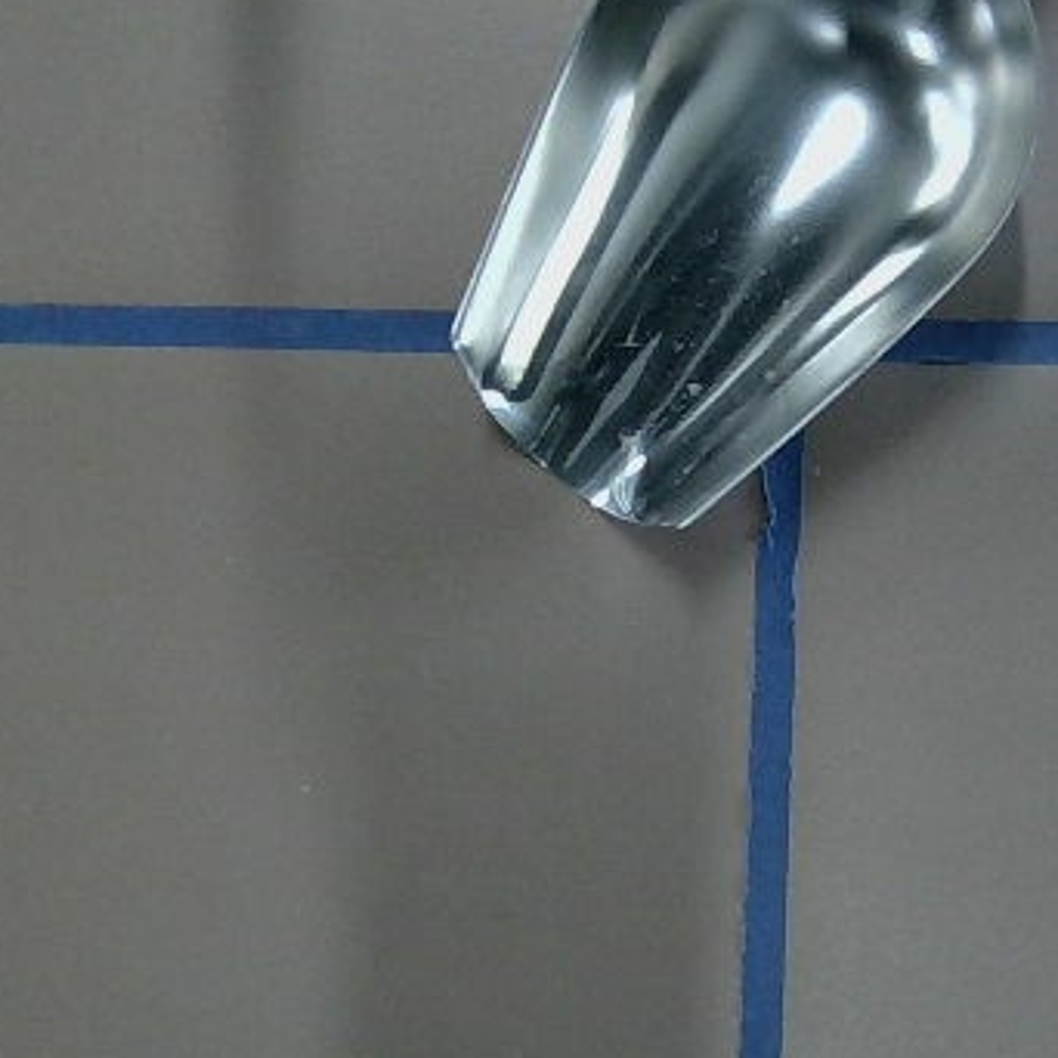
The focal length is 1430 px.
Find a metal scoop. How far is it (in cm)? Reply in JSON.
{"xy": [753, 174], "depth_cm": 30.9}
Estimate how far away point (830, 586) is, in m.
0.33
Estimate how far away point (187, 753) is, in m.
0.35
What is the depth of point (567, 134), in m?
0.31
